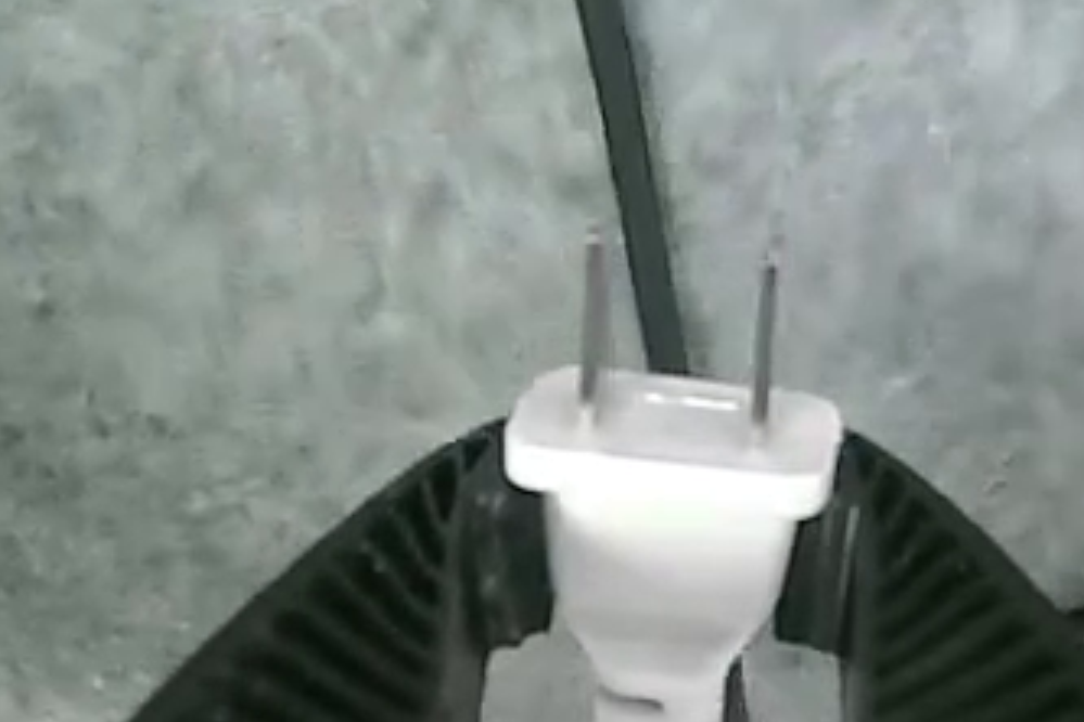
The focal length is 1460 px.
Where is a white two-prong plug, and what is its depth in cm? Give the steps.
Pixel: (685, 486)
Edges: (508, 477), (779, 581)
Span in pixels = sqrt((779 - 508)^2 + (581 - 477)^2) = 290 px
Physical span: about 2.4 cm
Depth = focal length * physical span / span in pixels = 1460 * 2.4 / 290 = 12.1 cm
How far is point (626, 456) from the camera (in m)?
0.12
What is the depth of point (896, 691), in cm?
9.8
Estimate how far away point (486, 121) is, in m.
0.18
